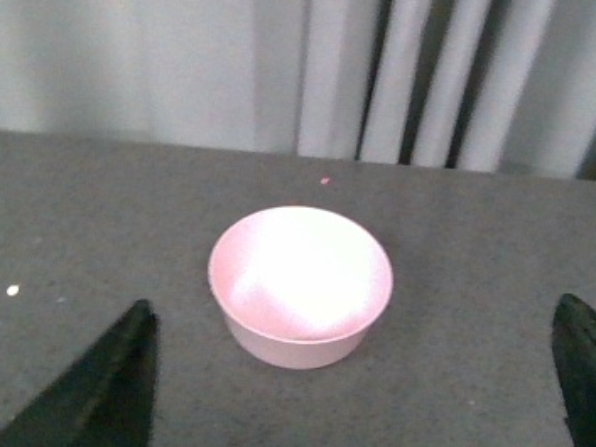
I'd like the distance from the camera to the pink bowl at (301, 279).
[A] 93.9 centimeters
[B] 49.5 centimeters

[B] 49.5 centimeters

To get my fingers lined up with the pink bowl at (301, 279), which way and how far do I move sideways, in cm?

0.5 centimeters left

